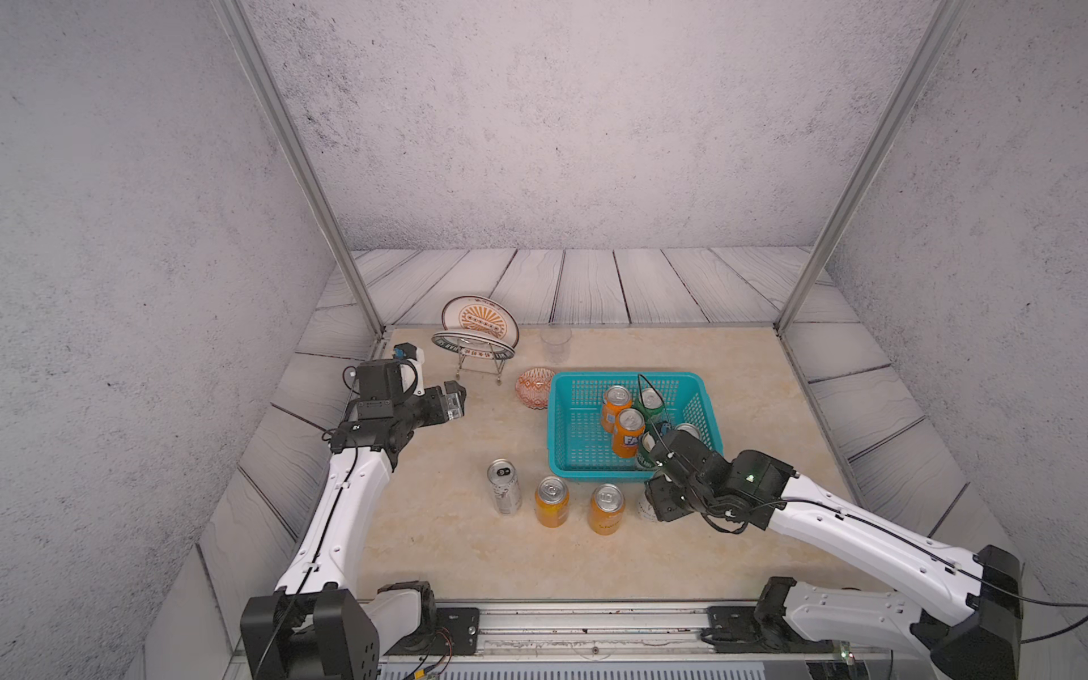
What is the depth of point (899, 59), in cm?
78.0
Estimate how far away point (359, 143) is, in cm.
88.6
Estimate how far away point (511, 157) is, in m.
0.91
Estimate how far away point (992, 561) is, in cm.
41.5
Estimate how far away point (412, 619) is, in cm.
62.0
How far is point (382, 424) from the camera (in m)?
0.57
